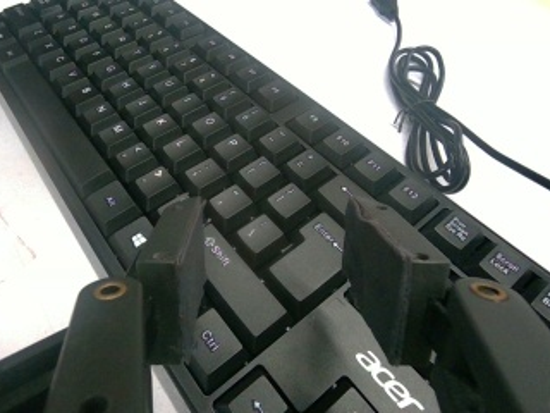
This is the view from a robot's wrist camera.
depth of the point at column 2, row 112 Roughly 20.4 centimetres.
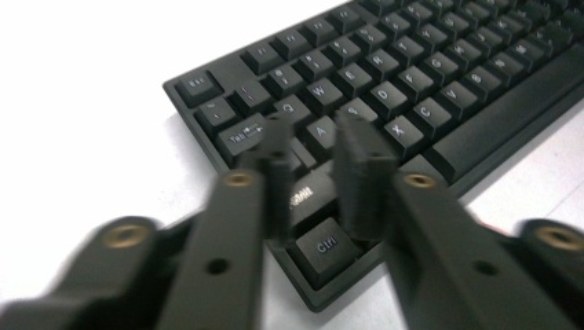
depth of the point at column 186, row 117 Roughly 13.7 centimetres.
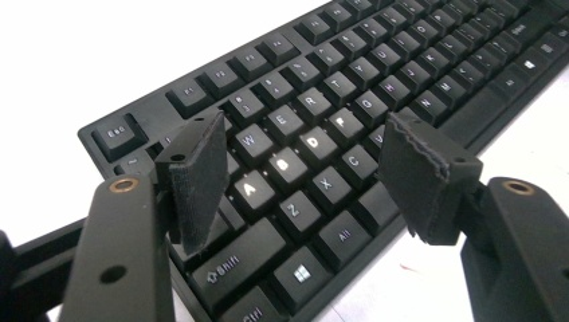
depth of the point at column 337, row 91 Roughly 15.1 centimetres.
